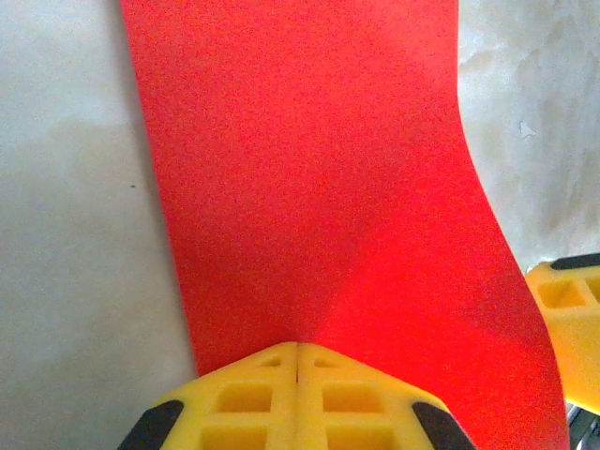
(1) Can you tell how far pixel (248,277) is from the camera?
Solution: about 81 mm
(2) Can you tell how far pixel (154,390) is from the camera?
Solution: about 74 mm
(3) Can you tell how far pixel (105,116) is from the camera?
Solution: about 61 mm
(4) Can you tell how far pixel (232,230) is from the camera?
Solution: about 77 mm
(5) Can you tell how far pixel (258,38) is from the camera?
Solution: about 73 mm
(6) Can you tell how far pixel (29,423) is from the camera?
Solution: about 62 mm
